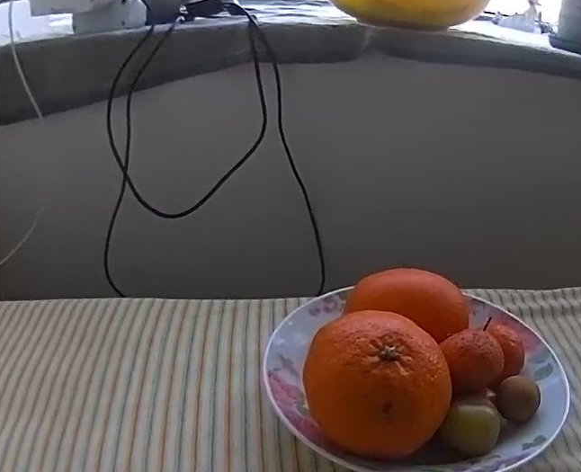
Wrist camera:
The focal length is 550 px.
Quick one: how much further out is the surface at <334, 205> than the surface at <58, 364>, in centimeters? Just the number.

24.5

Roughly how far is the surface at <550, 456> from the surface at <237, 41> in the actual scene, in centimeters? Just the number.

44.9

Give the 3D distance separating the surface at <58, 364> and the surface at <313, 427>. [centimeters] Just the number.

19.4

